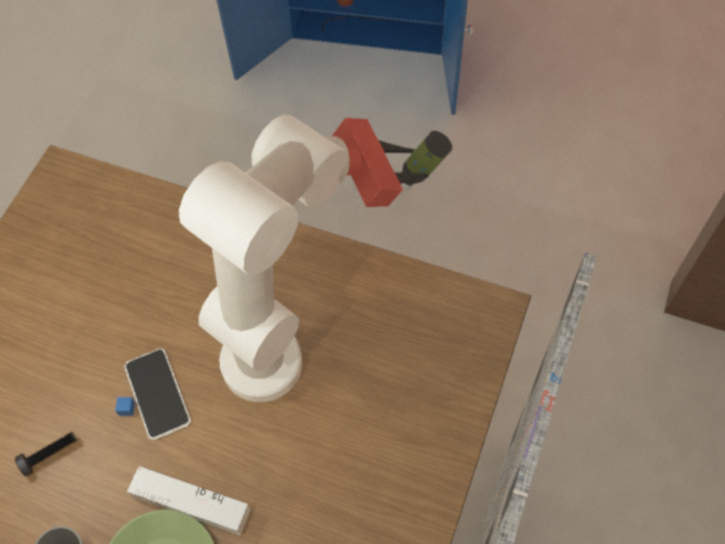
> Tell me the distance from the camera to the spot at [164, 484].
139 cm.
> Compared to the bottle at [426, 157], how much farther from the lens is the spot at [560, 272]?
103 cm.
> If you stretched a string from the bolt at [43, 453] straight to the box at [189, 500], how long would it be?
26 cm.
